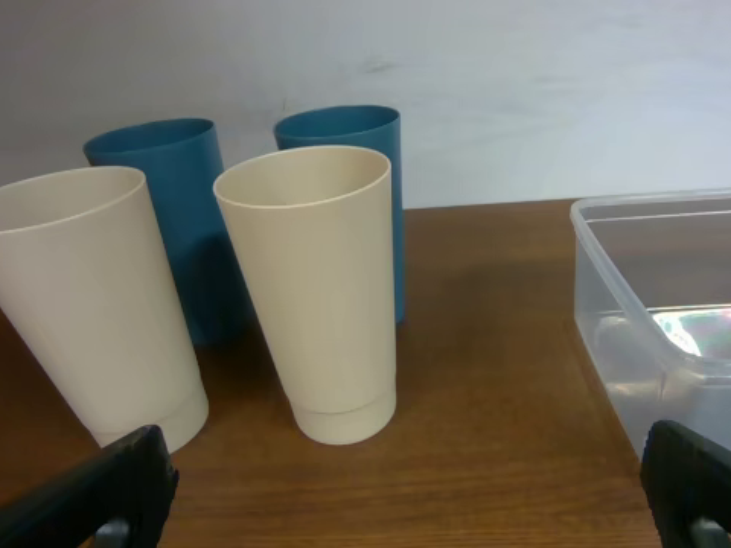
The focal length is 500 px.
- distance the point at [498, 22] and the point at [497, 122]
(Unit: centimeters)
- Estimated: 10.6 cm.
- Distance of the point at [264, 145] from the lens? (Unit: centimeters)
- I'd say 60.7 cm.
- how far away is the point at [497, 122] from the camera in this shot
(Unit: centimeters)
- 56.3 cm.
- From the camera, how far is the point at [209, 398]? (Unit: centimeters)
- 37.0 cm from the camera.
